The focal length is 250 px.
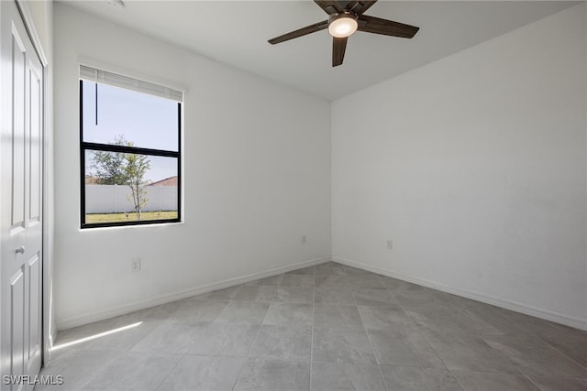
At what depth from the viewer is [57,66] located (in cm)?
212

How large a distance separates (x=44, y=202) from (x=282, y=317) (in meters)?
2.03

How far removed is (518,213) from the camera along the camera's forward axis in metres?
2.51

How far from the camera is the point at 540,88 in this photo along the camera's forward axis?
94.3 inches

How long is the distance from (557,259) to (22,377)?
3918 mm

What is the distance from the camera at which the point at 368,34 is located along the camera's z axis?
255 cm

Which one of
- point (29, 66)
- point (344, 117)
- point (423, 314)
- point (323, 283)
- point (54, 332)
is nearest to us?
point (29, 66)

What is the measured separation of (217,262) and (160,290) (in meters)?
0.67

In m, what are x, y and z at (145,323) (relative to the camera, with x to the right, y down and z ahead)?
(-1.33, 1.15, 2.25)

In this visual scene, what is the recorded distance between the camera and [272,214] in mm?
3631

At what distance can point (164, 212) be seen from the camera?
9.12 ft

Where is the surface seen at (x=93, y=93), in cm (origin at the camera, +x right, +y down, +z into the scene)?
(-188, -96, 236)

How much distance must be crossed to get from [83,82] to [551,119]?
14.3 feet

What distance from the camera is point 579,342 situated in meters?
1.96

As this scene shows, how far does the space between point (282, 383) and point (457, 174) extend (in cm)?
281

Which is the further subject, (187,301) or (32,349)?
(187,301)

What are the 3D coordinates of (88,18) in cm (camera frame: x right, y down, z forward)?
(-184, -159, 226)

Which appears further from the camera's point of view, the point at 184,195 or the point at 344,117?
the point at 344,117

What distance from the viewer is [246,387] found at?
1509 millimetres

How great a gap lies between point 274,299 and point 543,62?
3.55m

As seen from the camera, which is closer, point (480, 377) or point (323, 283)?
point (480, 377)

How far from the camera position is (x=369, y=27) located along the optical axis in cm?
202

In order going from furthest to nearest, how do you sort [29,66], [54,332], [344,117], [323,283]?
1. [344,117]
2. [323,283]
3. [54,332]
4. [29,66]
